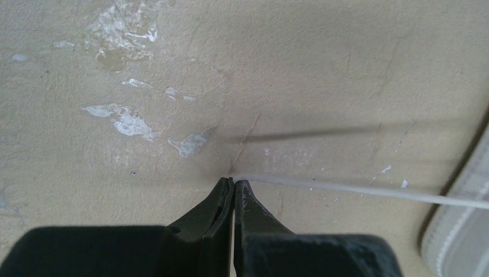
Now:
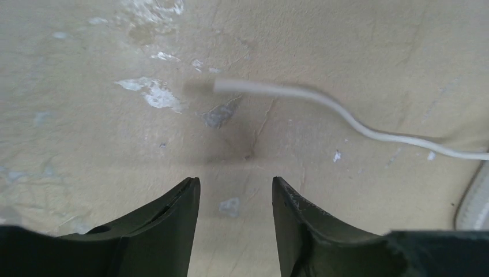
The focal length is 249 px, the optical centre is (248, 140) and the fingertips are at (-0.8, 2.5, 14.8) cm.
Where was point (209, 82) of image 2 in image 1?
[183, 110]
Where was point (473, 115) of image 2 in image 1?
[442, 145]
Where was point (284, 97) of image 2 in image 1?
[260, 126]
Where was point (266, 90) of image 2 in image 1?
[242, 119]
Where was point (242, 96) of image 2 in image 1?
[218, 125]
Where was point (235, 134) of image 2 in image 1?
[210, 163]
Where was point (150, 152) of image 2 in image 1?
[119, 181]
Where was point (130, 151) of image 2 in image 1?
[96, 180]
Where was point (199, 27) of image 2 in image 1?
[174, 55]
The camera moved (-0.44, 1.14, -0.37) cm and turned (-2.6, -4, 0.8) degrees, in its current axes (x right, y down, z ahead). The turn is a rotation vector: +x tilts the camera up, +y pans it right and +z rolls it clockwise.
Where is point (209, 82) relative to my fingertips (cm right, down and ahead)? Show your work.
Same point in image 1: (183, 110)
Lens distortion: small
Corrected for the turn = (183, 110) rotated by (2.6, 4, -0.8) degrees = (200, 100)
Disparity in y = 100 - 82 = 18 px
Pixels from centre = 100 - 140 = -40 px
Depth = (focal length × move down - pixels from centre × move ahead) / disparity = (249 × 1.14 - (-40) × (-0.37)) / 18 = (283.86 - 14.8) / 18 = 269.06 / 18 = 14.9 cm
Right of the camera = (x - centre x) × depth / focal length = (209 - 248) × 14.9 / 249 = -2.3 cm
Down from the camera = (y - centre y) × depth / focal length = (82 - 140) × 14.9 / 249 = -3.5 cm
From the fingertips = (right, down, depth) - fingertips = (-2.3, -3.5, 14.9) - (-0.8, 2.5, 14.8) = (-1.5, -6.0, 0.1) cm
Is that point where the fingertips would close? no
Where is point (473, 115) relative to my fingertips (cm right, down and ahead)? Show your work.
Same point in image 1: (442, 145)
Lens distortion: small
Corrected for the turn = (442, 145) rotated by (2.6, 4, -0.8) degrees = (472, 131)
Disparity in y = 131 - 115 = 16 px
Pixels from centre = 131 - 140 = -9 px
Depth = (focal length × move down - pixels from centre × move ahead) / disparity = (249 × 1.14 - (-9) × (-0.37)) / 16 = (283.86 - 3.33) / 16 = 280.53 / 16 = 17.5 cm
Right of the camera ≈ 16.0 cm
Down from the camera ≈ -1.8 cm
From the fingertips = (right, down, depth) - fingertips = (16.0, -1.8, 17.5) - (-0.8, 2.5, 14.8) = (16.8, -4.3, 2.7) cm
Is that point where the fingertips would close? no
